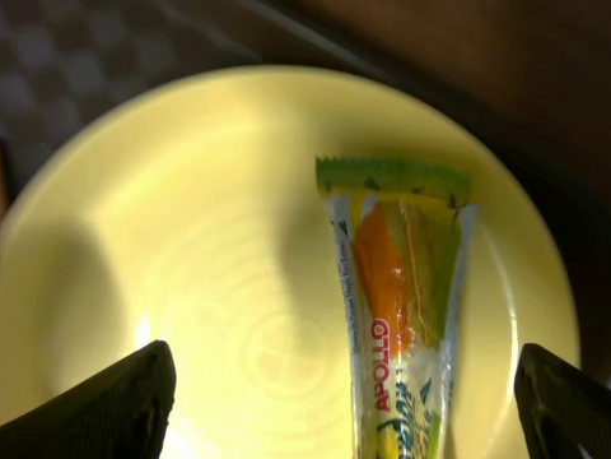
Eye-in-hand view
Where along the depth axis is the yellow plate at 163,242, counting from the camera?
14.3 centimeters
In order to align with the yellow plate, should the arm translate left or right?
left
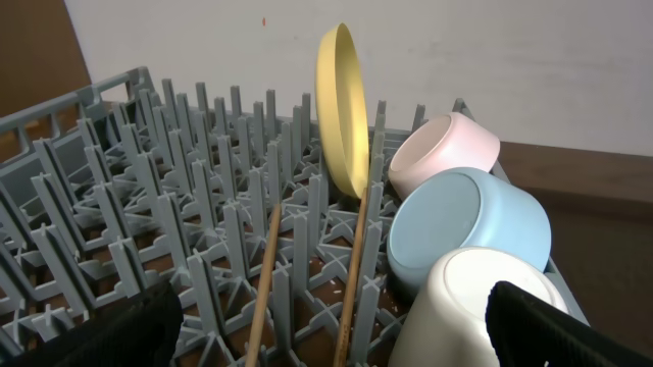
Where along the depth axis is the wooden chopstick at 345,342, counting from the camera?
22.7 centimeters
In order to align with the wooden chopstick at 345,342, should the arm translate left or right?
right
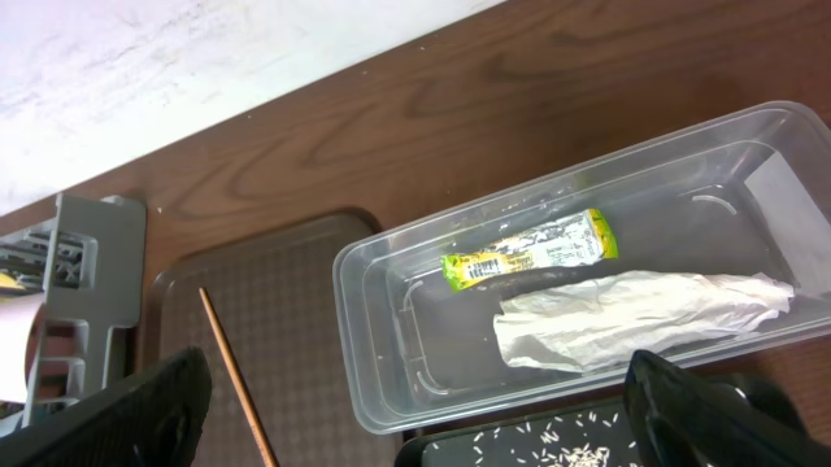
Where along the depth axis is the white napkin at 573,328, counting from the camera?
32.0 centimeters
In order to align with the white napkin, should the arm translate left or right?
right
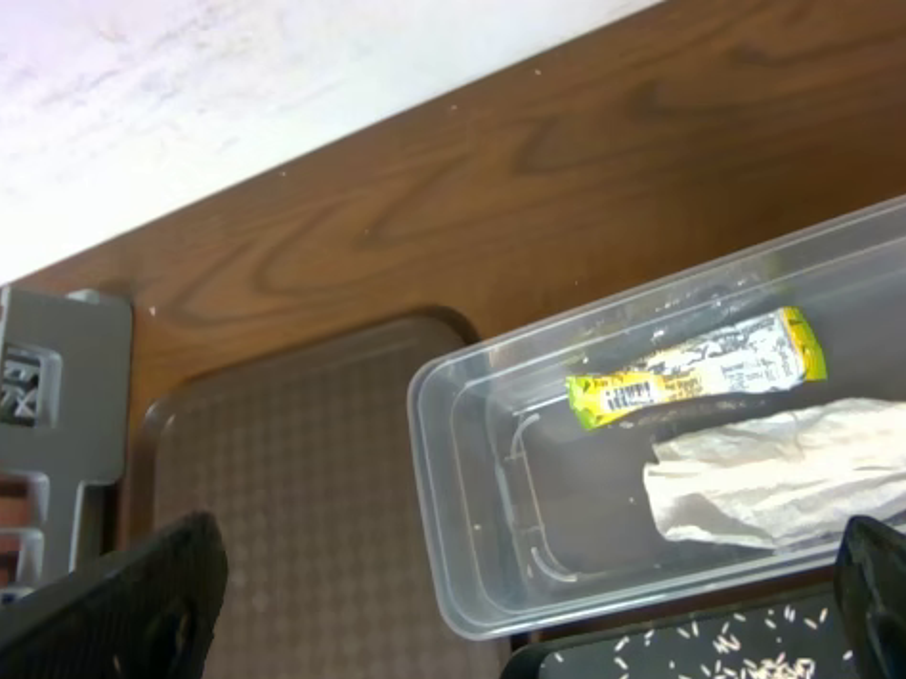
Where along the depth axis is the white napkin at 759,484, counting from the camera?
32.0 centimeters
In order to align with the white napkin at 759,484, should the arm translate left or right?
right
